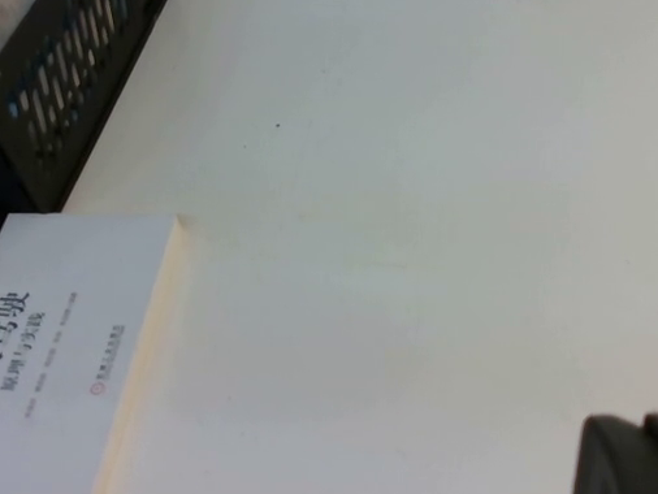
[request] Tell me whether pixel (213,311) is closer to the camera than pixel (150,5). Write 1 for yes and 0 for no.
[reply] 1
[request] Which is farther away in this picture, pixel (289,13) or pixel (592,399)?
[reply] pixel (289,13)
[request] In three-dimensional space, how far apart are pixel (22,300) and pixel (150,5)? (Unit: centimeters) Number only.
[reply] 27.4
[request] Find the distance between pixel (22,300) and the camera. (Unit: centimeters) Number only.
[reply] 43.3
[request] Measure how far pixel (355,256) and pixel (289,13) are from each other. (Unit: centimeters) Number only.
[reply] 24.3
[request] what is distance of pixel (369,272) to the camera
(Unit: centimeters) Number only.
[reply] 43.1
